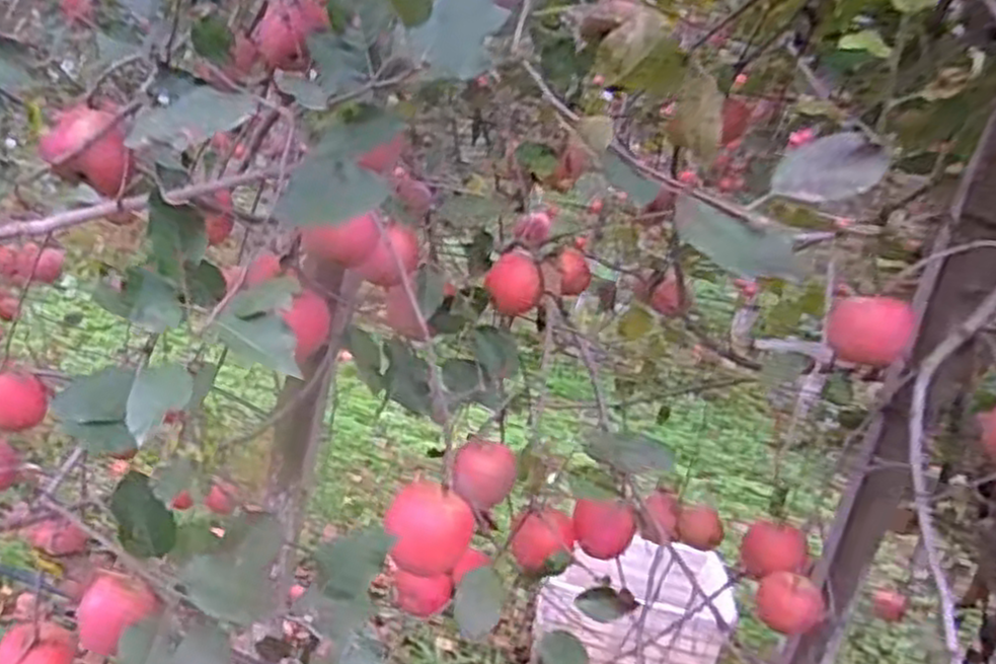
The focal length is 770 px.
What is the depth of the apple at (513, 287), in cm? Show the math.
Opposite edges: (514, 249), (514, 316)
Real size ≈ 8.7 cm
Apparent size = 316 − 249 = 67 px
Depth = focal length × real size ÷ apparent size = 770 × 8.7 ÷ 67 = 100.0 cm
